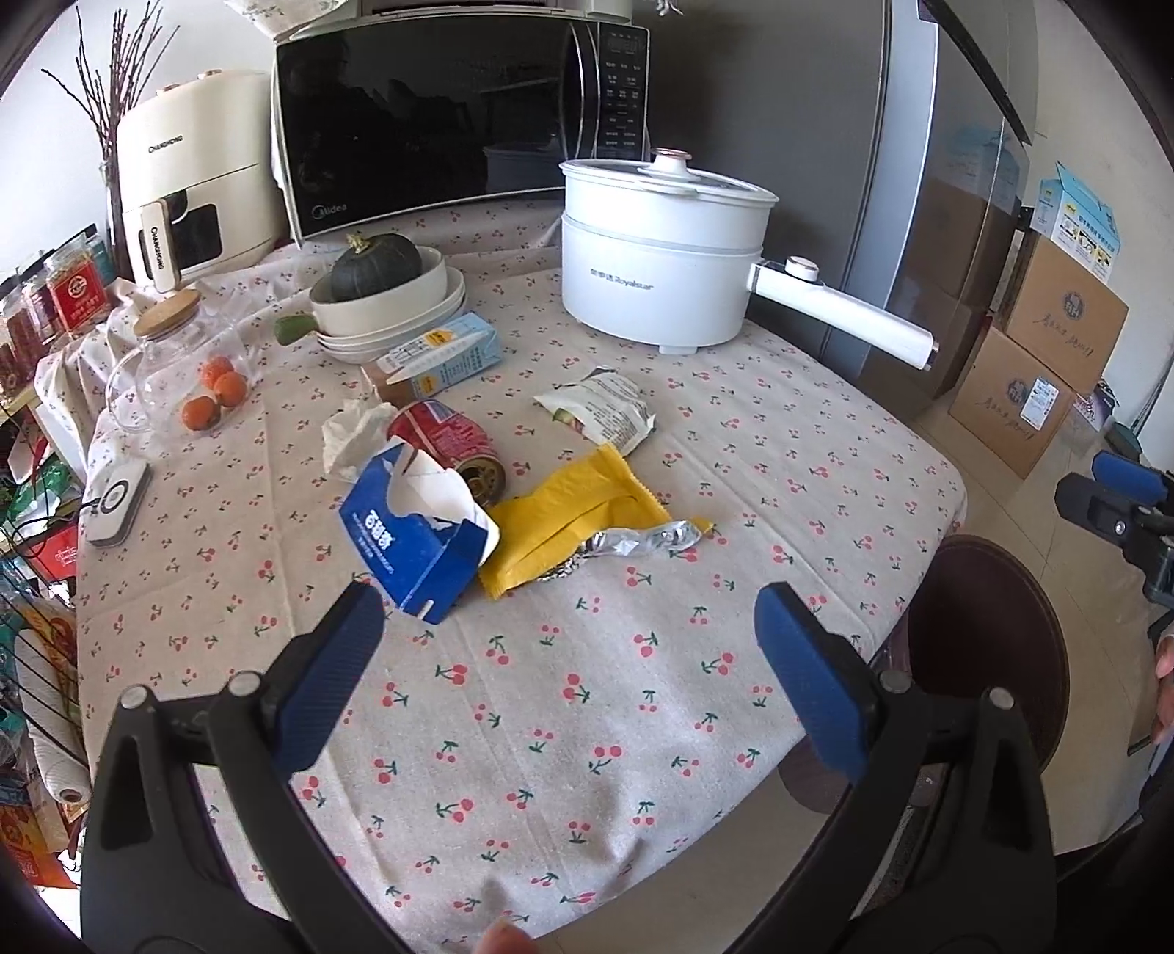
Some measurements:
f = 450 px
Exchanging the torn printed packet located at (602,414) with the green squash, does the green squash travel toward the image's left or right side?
Right.
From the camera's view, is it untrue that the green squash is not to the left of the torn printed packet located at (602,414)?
Yes.
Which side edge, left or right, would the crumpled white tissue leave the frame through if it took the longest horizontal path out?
Right.
